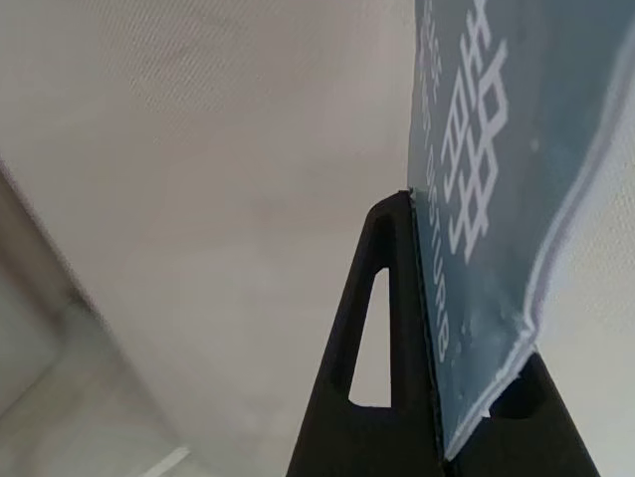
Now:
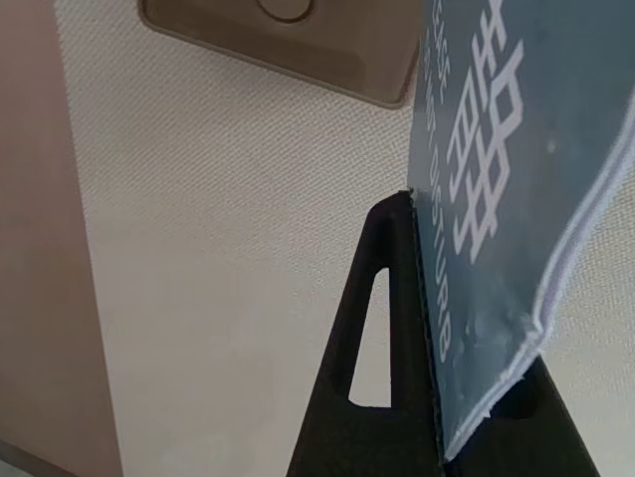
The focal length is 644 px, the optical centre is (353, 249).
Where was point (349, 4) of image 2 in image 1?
out of view
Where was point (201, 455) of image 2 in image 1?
[135, 307]
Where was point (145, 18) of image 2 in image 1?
out of view
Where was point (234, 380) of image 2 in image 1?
[104, 228]
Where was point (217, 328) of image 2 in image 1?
[64, 173]
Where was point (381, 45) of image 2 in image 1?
out of view
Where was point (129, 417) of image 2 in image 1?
[75, 265]
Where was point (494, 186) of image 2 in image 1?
on the gripper
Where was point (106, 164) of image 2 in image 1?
out of view
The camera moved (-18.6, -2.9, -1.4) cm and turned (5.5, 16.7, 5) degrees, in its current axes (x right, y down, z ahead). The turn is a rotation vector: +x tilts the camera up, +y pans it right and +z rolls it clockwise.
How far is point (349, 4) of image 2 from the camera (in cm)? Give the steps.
In image 1: out of view, so can't triangulate
Depth ≈ 14.8 cm
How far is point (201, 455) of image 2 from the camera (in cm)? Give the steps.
In image 1: (135, 307)
Lens distortion: small
Without the rotation = (135, 307) rotated by (-5.5, -16.7, -5) degrees = (-100, 417)
Parallax in x = -100 - 201 = -301 px
Pixels from centre = -100 - 353 = -453 px
Depth = (focal length × move right - pixels from centre × move ahead) / parallax = (644 × (-18.6) - (-453) × (-1.4)) / (-301) = (-11978.4 - 634.2) / (-301) = -12612.6 / (-301) = 41.9 cm
